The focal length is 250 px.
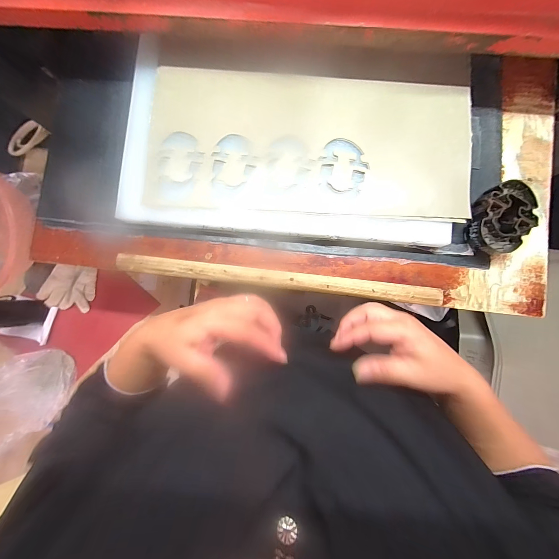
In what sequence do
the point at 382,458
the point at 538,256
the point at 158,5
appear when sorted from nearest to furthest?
1. the point at 382,458
2. the point at 158,5
3. the point at 538,256

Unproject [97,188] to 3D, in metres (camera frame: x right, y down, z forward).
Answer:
(-0.366, -0.184, 0.501)

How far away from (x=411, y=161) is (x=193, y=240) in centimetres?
42.4

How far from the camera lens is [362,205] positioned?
441mm

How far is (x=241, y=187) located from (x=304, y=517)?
439 millimetres

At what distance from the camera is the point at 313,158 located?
441 millimetres

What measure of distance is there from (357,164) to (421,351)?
1.122 ft

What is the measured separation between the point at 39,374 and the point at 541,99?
4.486 feet

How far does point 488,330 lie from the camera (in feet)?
2.815

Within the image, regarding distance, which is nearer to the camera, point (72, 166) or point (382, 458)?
point (382, 458)

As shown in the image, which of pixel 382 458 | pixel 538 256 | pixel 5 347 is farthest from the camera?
pixel 5 347

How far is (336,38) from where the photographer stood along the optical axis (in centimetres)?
39.6

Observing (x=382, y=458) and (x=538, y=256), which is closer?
(x=382, y=458)

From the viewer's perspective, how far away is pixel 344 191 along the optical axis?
0.441 meters

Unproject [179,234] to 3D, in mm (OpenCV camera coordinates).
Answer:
(-194, -86, 482)

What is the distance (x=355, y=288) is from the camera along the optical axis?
17.38 inches

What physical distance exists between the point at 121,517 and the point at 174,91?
586mm

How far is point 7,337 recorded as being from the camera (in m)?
0.764

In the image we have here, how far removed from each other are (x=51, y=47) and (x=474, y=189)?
913 mm

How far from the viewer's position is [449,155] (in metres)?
0.440

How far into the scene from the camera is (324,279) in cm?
45.2

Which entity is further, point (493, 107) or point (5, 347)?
point (5, 347)

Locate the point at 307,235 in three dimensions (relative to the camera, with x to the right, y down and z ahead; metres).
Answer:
(0.051, -0.081, 0.453)
